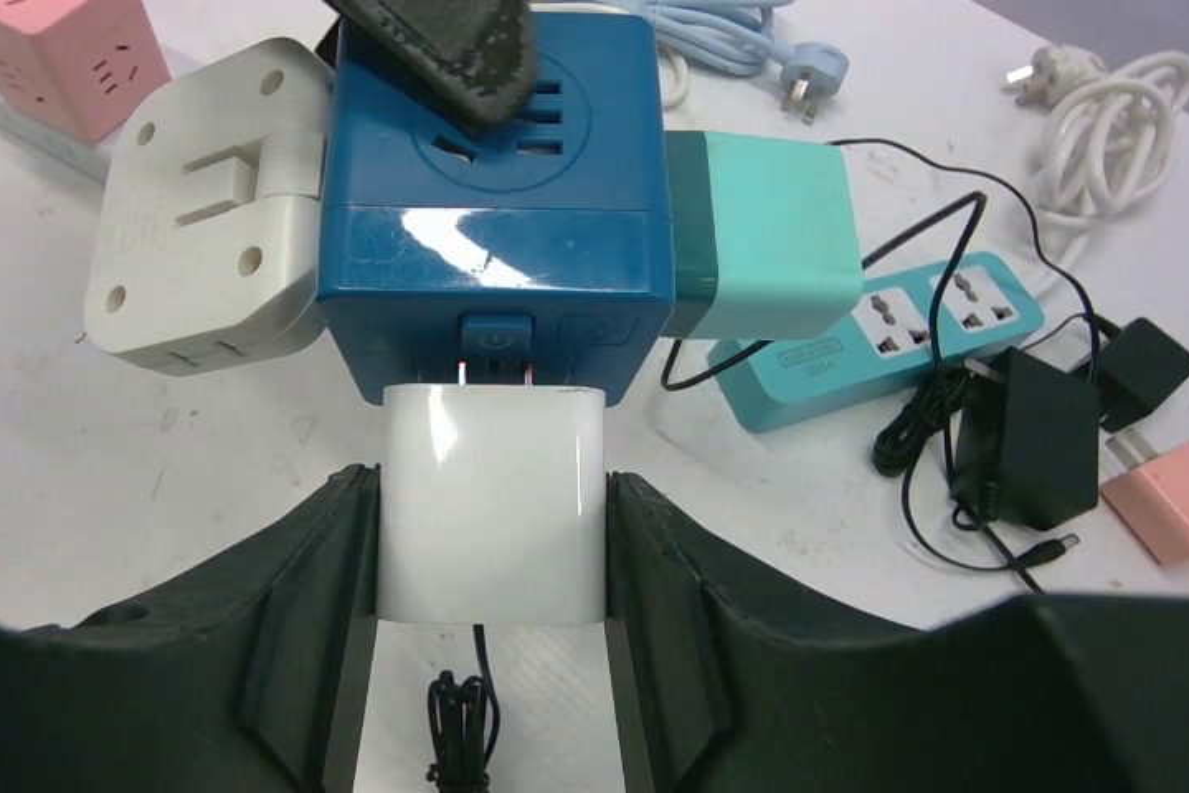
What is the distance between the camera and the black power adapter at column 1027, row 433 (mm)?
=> around 306 mm
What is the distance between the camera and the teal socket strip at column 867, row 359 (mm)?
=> around 323 mm
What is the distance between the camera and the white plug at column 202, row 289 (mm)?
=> around 134 mm
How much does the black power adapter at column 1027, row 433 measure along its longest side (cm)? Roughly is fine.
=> around 8 cm
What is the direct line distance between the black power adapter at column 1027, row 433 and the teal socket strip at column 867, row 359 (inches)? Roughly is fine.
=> around 3 in
